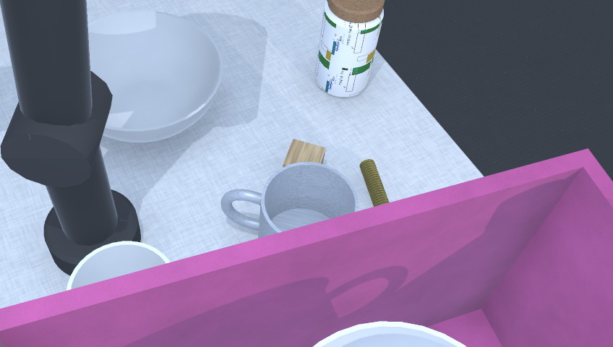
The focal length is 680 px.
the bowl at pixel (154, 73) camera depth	28.9 inches
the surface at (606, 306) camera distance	17.5 inches
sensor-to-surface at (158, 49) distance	28.8 inches
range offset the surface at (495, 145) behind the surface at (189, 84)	38.9 inches
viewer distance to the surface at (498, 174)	16.7 inches
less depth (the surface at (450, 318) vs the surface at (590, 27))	the surface at (450, 318)
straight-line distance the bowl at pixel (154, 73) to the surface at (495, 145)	46.2 inches
